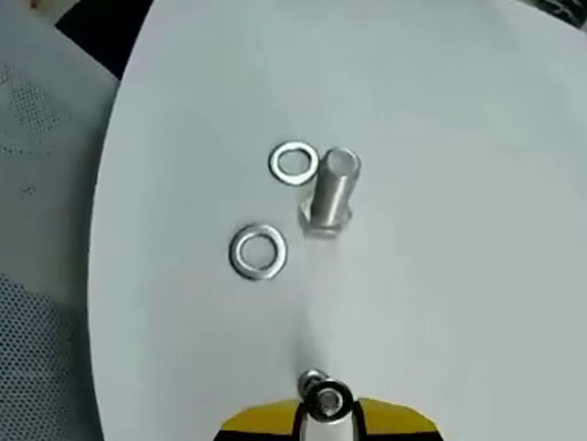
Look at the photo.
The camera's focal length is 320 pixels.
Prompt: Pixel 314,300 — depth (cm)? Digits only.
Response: 19.0

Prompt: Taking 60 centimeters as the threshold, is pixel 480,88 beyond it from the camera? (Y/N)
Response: N.

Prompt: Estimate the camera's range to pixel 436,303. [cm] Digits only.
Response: 19.1

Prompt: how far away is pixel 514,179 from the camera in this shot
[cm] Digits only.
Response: 23.3

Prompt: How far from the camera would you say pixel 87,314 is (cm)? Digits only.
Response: 18.4

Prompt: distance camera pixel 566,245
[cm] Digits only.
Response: 21.2

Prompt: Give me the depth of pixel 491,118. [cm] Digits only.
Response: 26.0

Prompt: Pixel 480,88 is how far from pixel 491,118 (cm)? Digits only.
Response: 4.4

